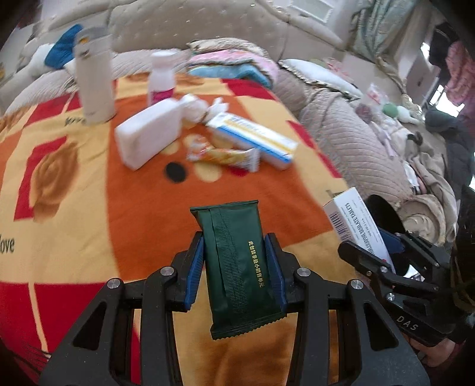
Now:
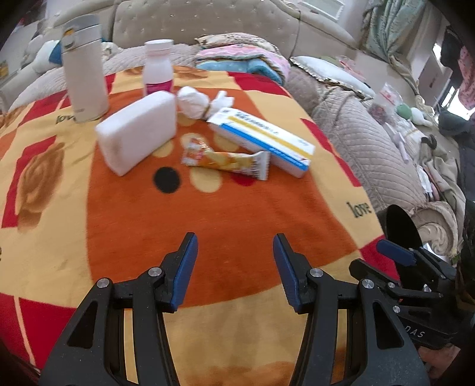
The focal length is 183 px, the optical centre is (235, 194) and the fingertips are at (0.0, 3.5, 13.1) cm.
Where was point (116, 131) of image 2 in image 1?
[135, 131]
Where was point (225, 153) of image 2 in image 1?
[222, 150]
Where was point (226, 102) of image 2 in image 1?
[222, 108]
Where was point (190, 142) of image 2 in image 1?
[193, 142]
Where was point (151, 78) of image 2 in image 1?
[157, 86]
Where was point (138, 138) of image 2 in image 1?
[152, 138]
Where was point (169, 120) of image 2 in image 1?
[176, 123]
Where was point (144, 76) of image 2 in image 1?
[149, 84]
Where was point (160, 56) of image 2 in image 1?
[165, 66]
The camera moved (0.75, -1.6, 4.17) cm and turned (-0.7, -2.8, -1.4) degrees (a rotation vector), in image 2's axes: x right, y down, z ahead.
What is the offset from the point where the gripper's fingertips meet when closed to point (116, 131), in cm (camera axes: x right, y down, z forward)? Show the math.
Match in image 1: (135, 131)
Lens distortion: too large to triangulate
Estimated depth ≈ 12.6 cm
Right of the camera ≈ -10.1 cm
Down from the camera ≈ -5.4 cm
Offset = (right, down, depth) − fingertips = (-10.1, -5.4, 12.6) − (0.0, 3.5, 13.1) = (-10.1, -8.9, -0.5) cm
Would the fingertips close on that exact spot? no
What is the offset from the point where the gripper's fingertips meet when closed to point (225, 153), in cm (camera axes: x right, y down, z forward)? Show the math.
Match in image 1: (222, 150)
Lens distortion: small
Without the rotation = (222, 150) rotated by (0.7, 2.8, 1.4) degrees = (232, 148)
Shift in x = 232 − 225 = 7 px, too small to triangulate
Estimated depth ≈ 18.1 cm
Right of the camera = (x − centre x) × depth / focal length = (225 − 235) × 18.1 / 183 = -1.0 cm
Down from the camera = (y − centre y) × depth / focal length = (153 − 194) × 18.1 / 183 = -4.1 cm
Offset = (right, down, depth) − fingertips = (-1.0, -4.1, 18.1) − (0.0, 3.5, 13.1) = (-1.0, -7.6, 5.0) cm
Would the fingertips close on that exact spot? no
